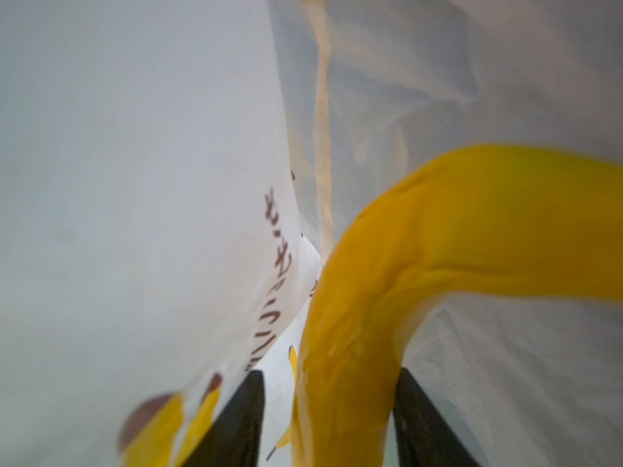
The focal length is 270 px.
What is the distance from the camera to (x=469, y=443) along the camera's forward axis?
0.156 metres

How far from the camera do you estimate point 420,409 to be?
7.4cm

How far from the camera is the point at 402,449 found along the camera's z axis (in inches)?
3.41

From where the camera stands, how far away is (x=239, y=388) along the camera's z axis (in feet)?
0.267

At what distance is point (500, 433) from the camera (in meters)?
0.133

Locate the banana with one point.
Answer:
[515,213]

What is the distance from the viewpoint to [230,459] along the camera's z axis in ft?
0.238

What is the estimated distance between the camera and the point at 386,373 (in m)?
0.094

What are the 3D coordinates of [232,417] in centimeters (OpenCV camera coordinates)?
(-2.0, 4.5, 7.3)

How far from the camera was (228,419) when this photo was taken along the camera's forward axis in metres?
0.071
